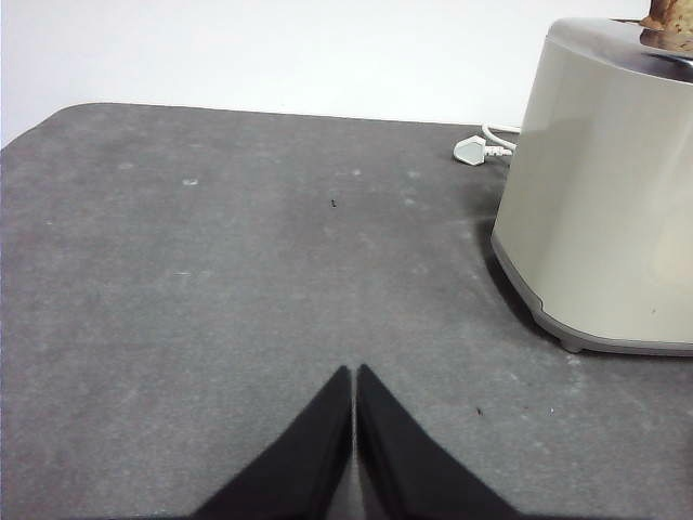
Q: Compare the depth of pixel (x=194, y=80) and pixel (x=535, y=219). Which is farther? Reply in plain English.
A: I think pixel (x=194, y=80).
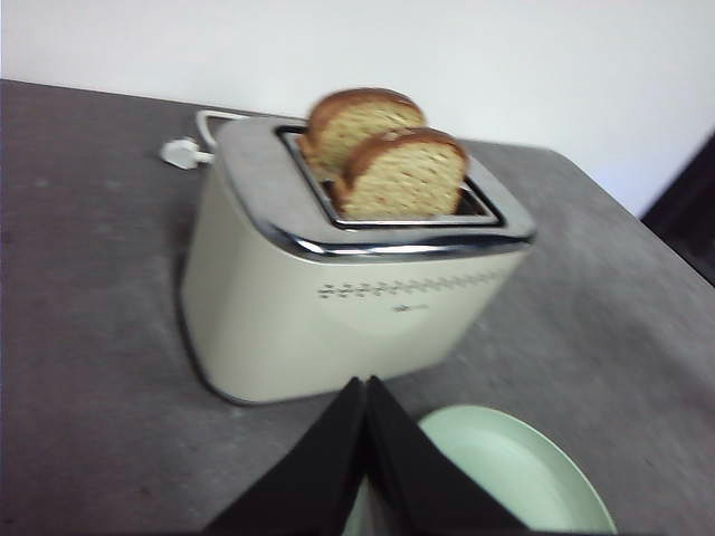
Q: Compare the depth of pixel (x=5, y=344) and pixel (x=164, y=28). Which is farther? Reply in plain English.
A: I think pixel (x=164, y=28).
